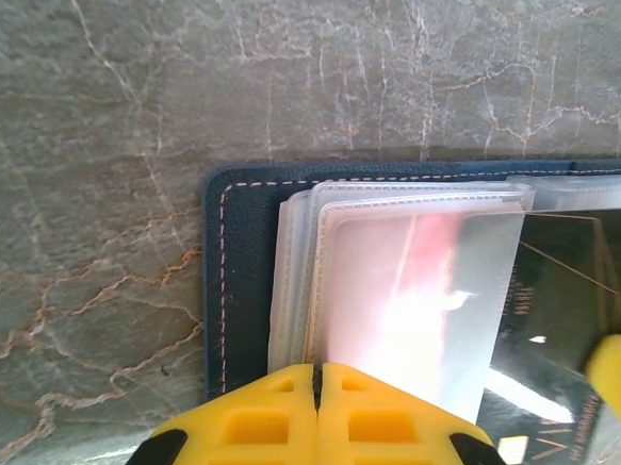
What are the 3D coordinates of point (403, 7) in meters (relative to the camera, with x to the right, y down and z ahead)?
(0.018, -0.043, 0.079)

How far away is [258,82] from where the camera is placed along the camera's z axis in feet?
0.236

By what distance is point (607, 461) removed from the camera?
24.9cm

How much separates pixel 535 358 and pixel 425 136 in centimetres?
7.0

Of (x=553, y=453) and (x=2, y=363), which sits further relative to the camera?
(x=553, y=453)

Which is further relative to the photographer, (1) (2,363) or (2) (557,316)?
(2) (557,316)

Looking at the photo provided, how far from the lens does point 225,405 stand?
7.1cm

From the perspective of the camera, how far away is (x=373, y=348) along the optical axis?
97 millimetres

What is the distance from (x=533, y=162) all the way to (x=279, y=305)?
79 millimetres

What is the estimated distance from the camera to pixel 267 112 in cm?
7.5

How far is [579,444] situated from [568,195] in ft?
0.279

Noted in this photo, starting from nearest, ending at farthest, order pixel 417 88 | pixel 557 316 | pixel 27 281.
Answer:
pixel 27 281 → pixel 417 88 → pixel 557 316

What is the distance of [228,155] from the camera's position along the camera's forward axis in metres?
0.074

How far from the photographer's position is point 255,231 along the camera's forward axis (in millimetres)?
80

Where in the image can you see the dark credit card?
(567, 284)

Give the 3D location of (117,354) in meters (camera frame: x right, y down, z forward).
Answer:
(-0.036, 0.023, 0.079)

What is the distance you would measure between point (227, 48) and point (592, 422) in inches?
5.81

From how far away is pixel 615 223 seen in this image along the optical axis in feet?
0.340
